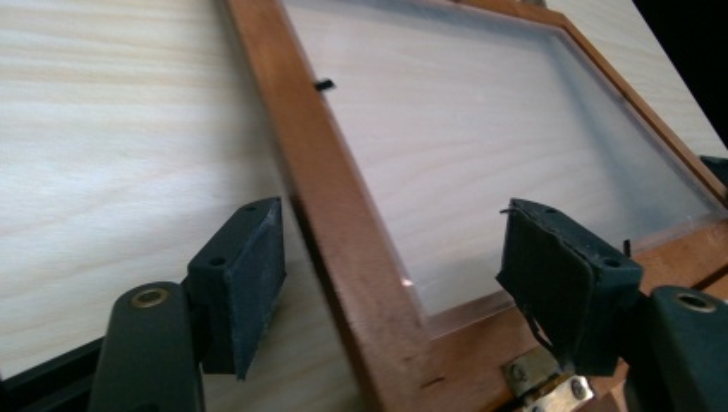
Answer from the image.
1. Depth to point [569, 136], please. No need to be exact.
25cm
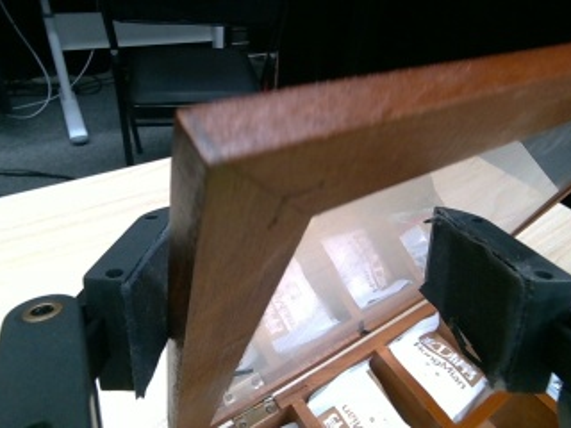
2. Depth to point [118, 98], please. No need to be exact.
106cm
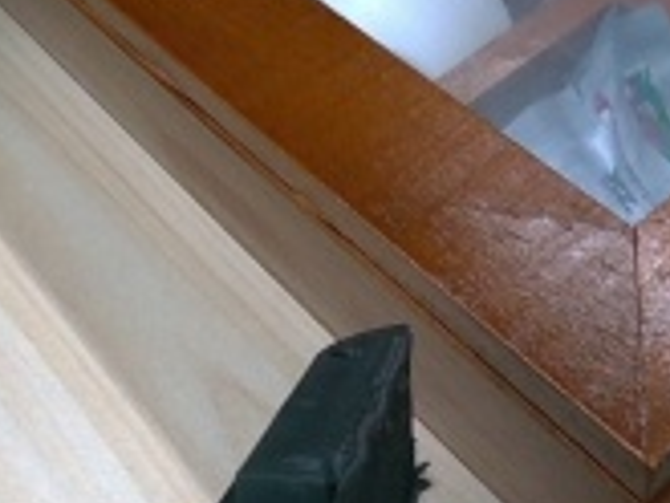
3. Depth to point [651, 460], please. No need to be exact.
8cm
